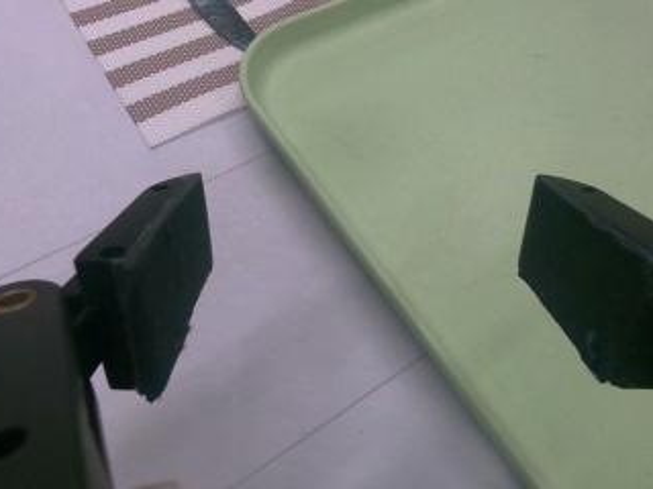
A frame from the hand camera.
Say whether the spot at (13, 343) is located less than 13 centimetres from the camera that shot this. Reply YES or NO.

YES.

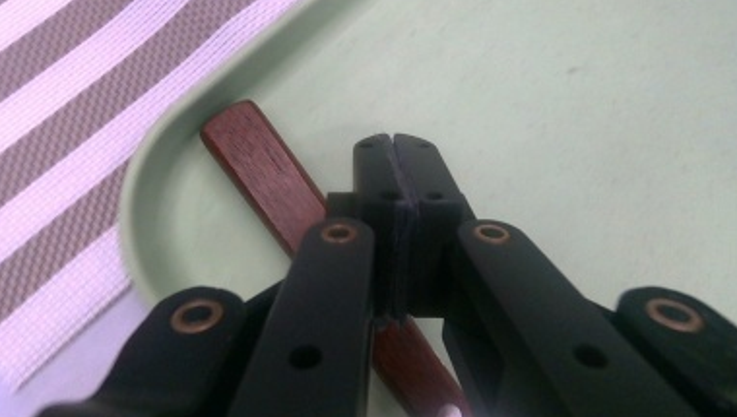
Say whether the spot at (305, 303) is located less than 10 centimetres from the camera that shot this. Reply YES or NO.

YES.

